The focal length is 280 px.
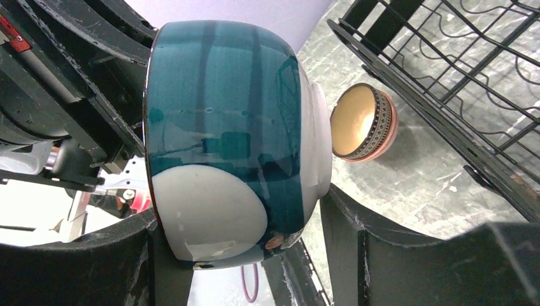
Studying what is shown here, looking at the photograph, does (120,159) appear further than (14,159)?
No

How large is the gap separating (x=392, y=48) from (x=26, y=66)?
1.627 feet

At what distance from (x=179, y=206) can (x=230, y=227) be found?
18 millimetres

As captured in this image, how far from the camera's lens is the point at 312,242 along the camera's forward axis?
50.5 cm

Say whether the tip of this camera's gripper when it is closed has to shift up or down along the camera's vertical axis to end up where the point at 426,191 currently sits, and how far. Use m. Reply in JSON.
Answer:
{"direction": "down", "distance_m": 0.035}

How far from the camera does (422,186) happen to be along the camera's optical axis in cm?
37.5

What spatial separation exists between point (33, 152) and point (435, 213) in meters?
0.527

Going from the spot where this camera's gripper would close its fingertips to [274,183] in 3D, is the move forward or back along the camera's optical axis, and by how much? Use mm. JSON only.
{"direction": "back", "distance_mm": 60}

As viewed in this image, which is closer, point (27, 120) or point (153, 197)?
point (153, 197)

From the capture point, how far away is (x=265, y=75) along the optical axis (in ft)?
0.298

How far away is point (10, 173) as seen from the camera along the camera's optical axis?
0.388 metres

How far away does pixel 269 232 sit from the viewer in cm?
9.5

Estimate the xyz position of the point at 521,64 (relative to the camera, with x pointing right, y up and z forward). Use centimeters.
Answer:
(29.0, 10.3, 32.2)

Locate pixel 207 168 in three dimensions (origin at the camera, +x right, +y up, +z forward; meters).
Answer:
(-0.020, -0.005, 0.083)

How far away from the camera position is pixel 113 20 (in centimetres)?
15.0

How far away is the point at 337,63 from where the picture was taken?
0.586m

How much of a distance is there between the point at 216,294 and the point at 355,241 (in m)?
0.737

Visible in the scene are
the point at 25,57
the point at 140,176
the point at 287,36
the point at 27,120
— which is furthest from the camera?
the point at 287,36

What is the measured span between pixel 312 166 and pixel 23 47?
139mm

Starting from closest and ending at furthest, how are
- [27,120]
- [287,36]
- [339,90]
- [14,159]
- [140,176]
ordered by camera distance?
[27,120] < [14,159] < [140,176] < [339,90] < [287,36]

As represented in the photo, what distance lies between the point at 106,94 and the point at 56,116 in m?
0.027

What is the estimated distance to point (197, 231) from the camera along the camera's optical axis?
0.291 feet

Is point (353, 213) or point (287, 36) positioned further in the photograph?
point (287, 36)

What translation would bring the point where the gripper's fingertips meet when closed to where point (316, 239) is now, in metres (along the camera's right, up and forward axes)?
(0.081, -0.139, 0.348)

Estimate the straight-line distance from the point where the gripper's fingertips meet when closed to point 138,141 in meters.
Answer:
0.083

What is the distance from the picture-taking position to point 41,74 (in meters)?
0.132

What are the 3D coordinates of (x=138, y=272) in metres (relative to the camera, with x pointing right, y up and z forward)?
(-0.037, -0.033, 0.074)
